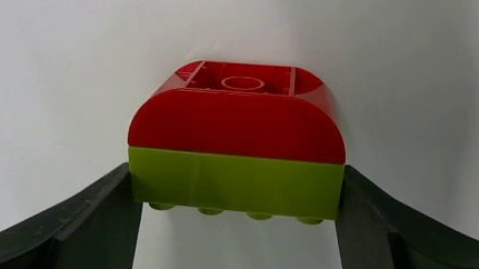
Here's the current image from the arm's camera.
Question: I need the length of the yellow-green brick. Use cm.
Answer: 6.2 centimeters

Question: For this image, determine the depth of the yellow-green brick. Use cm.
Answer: 12.7 centimeters

